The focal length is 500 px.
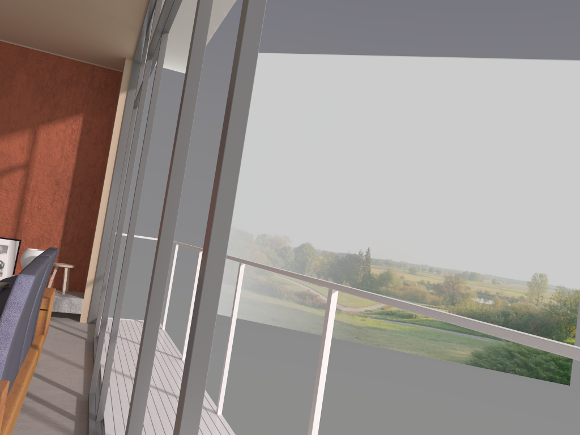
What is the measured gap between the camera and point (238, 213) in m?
23.8

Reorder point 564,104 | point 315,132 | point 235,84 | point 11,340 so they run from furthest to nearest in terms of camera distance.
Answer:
point 315,132, point 564,104, point 11,340, point 235,84

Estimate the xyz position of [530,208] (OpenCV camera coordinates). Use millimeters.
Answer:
(9592, -373, 20038)

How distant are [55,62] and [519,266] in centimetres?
1863

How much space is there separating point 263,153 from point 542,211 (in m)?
12.2

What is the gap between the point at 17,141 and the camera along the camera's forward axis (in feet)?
20.0

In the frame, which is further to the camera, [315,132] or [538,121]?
[315,132]

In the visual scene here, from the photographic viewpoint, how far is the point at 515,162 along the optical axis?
20389mm

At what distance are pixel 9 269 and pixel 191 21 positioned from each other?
12.0 ft

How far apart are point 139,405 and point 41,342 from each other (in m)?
2.57

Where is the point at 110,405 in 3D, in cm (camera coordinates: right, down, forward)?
(-111, 116, 310)

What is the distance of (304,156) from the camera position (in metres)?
23.1

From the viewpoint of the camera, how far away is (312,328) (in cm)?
2217

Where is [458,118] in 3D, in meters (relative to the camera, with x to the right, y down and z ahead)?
(7.12, -4.18, 21.23)

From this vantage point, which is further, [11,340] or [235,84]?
[11,340]

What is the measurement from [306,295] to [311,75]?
1020 centimetres

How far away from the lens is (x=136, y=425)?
1312mm

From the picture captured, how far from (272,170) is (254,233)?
10.1 ft

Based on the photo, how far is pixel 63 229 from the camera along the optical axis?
626 centimetres

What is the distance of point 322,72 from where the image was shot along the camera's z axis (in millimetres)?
23287

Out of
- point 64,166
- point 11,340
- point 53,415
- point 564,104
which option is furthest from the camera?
point 564,104

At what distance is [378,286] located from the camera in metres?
21.5

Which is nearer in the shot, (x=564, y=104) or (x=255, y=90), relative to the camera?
(x=564, y=104)
